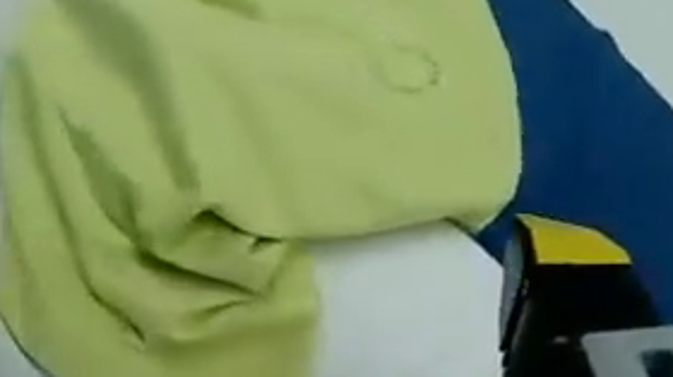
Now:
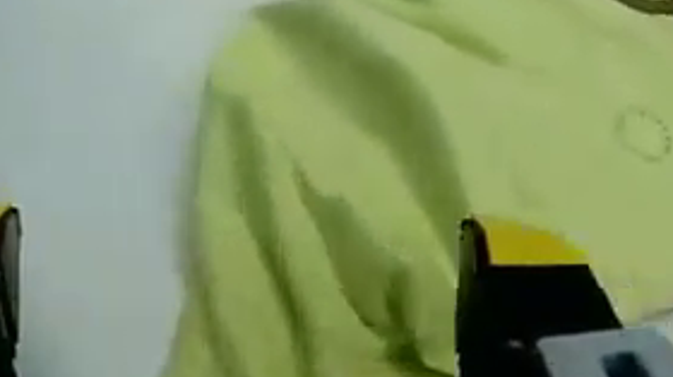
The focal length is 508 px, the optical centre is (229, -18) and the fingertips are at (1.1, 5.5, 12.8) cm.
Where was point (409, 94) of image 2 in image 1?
[150, 51]
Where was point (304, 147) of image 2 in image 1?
[70, 101]
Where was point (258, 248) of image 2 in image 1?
[40, 183]
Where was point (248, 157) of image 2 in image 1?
[31, 112]
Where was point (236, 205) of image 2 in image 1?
[25, 150]
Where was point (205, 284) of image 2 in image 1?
[9, 216]
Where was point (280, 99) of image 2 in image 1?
[58, 63]
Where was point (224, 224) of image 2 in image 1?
[17, 166]
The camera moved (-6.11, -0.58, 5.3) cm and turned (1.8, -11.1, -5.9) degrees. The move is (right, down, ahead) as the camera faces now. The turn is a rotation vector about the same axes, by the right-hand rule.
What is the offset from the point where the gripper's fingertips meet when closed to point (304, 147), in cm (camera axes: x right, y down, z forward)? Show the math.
Match in image 1: (70, 101)
Lens distortion: too large to triangulate
Estimated depth ~ 16.6 cm
Right of the camera ~ 2.5 cm
Down from the camera ~ 5.6 cm
Offset = (right, down, depth) - fingertips = (2.5, 5.6, 16.6) - (1.1, 5.5, 12.8) = (1.4, 0.1, 3.8) cm
Between the fingers? no
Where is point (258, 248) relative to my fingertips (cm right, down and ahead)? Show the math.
Match in image 1: (40, 183)
Lens distortion: too large to triangulate
Estimated depth ~ 15.5 cm
Right of the camera ~ 1.0 cm
Down from the camera ~ 9.0 cm
Offset = (right, down, depth) - fingertips = (1.0, 9.0, 15.5) - (1.1, 5.5, 12.8) = (-0.1, 3.5, 2.7) cm
Between the fingers? no
